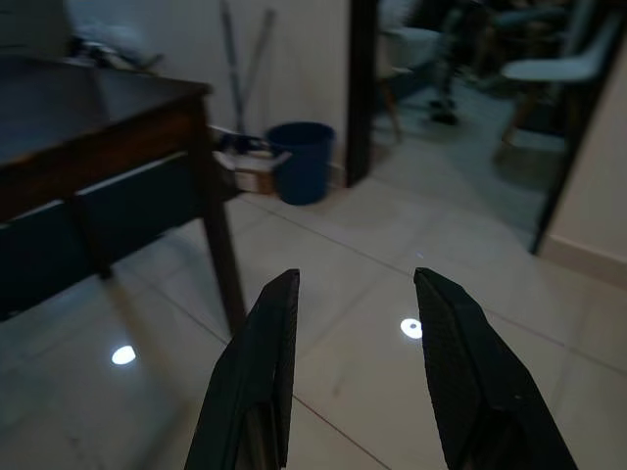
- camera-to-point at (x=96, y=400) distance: 88 cm
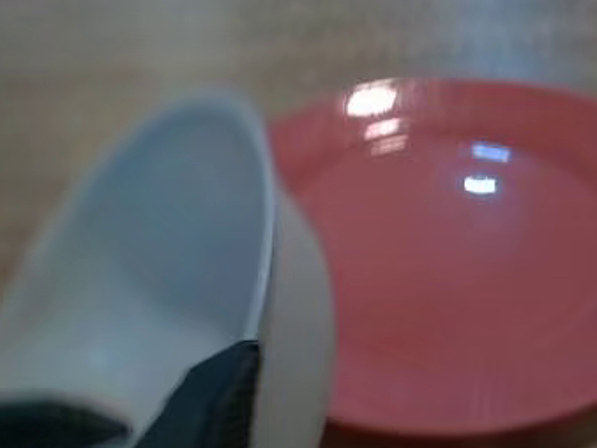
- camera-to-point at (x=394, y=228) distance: 29 cm
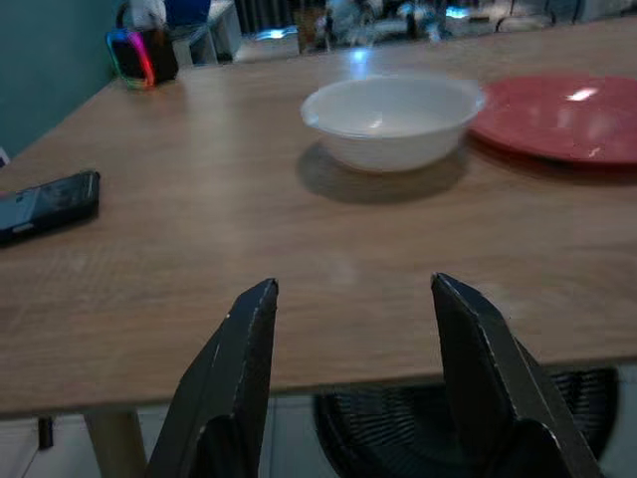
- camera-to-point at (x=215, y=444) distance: 7 cm
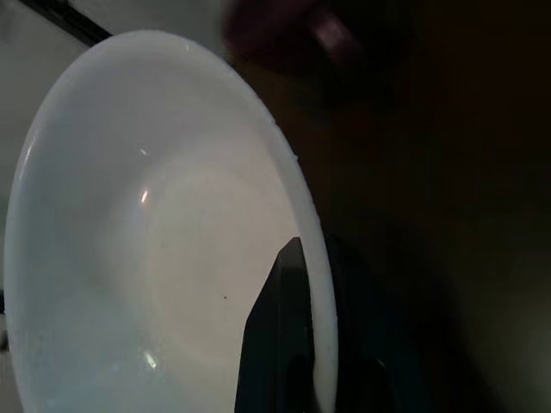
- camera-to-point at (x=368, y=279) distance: 7 cm
